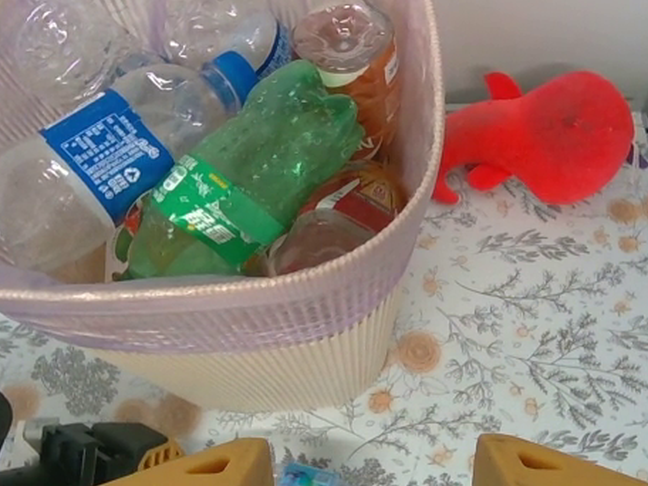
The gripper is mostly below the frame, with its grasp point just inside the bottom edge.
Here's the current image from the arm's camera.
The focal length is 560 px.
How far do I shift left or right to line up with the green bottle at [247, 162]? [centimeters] That's 5.8 cm to the left.
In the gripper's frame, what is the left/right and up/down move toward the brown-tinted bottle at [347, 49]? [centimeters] It's 1.3 cm to the left and 4.1 cm up.
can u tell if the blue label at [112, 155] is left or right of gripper Left, no doubt.
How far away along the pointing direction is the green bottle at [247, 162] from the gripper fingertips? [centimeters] 18.8 cm forward.
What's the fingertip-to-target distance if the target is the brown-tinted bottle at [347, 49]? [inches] That's about 10.0 in.
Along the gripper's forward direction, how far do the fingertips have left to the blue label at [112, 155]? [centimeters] Approx. 19.4 cm.
